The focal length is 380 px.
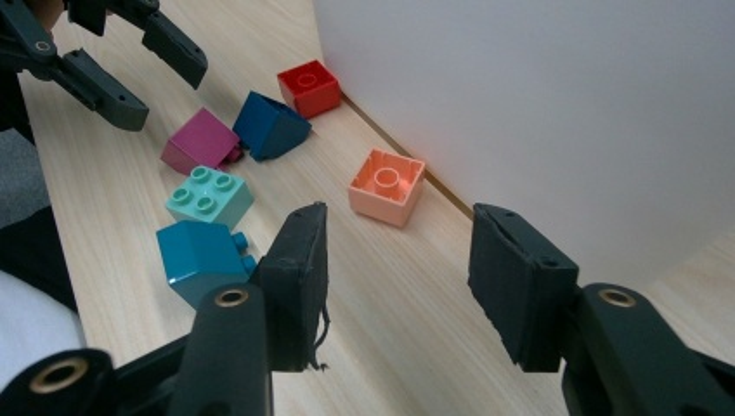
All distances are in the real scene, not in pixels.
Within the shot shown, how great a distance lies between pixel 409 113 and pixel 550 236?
0.091 meters

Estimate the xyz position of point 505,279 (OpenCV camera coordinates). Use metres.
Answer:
(0.030, 0.016, 0.081)

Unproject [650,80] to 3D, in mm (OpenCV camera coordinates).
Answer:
(71, -32, 93)

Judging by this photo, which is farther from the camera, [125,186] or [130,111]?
[125,186]

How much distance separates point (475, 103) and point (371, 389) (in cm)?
12.5

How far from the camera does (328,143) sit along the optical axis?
9.71 inches

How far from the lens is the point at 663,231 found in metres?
0.118

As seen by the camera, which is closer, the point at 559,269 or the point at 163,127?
the point at 559,269

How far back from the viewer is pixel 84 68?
175 mm

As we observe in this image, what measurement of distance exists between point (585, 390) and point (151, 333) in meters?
0.180

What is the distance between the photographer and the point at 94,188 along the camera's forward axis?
23.3 centimetres

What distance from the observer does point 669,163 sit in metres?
0.103

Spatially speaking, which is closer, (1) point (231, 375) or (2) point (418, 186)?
(1) point (231, 375)

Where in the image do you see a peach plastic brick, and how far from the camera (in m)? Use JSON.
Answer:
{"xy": [387, 186], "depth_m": 0.193}

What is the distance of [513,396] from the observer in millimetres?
153

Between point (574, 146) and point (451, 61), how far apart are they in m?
0.057

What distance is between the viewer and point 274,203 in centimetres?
21.9

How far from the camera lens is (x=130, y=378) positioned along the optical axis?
6.2 cm
